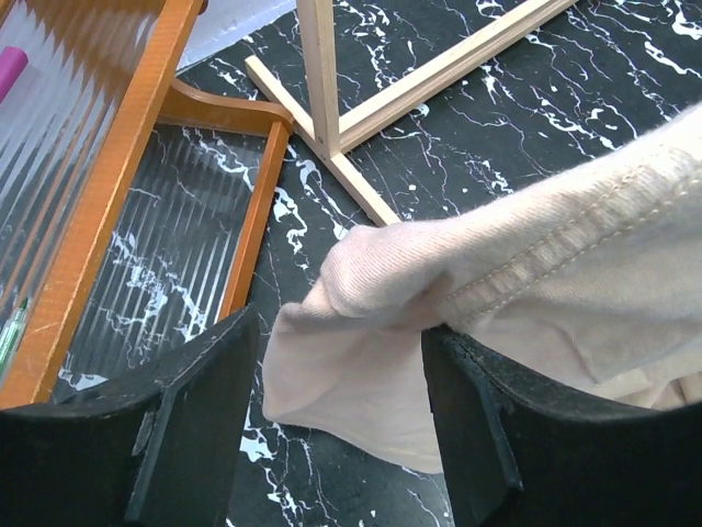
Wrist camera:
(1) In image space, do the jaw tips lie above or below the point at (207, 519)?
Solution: above
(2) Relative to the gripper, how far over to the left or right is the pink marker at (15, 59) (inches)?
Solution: left by 7.8
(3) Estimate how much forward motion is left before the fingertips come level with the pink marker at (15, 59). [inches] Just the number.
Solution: 7.0
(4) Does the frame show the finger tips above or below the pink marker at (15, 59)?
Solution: below
